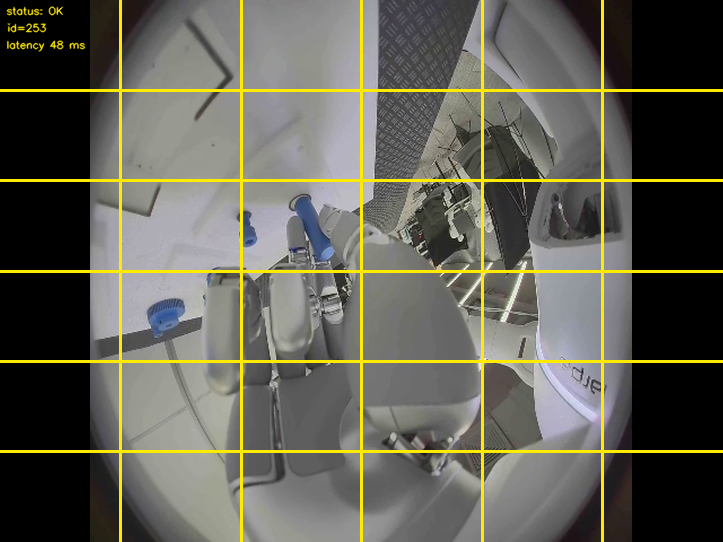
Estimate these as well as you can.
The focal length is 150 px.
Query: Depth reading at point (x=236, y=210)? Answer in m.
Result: 0.090
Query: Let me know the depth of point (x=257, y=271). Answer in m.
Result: 0.211
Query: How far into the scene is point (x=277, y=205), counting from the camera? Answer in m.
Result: 0.117
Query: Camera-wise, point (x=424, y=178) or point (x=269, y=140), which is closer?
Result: point (x=269, y=140)
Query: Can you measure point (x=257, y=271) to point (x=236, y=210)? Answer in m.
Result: 0.143
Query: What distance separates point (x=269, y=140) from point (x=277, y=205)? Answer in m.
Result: 0.055
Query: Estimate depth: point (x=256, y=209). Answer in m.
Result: 0.103
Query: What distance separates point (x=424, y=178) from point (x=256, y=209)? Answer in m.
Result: 2.453
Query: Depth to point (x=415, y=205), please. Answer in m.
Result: 2.446
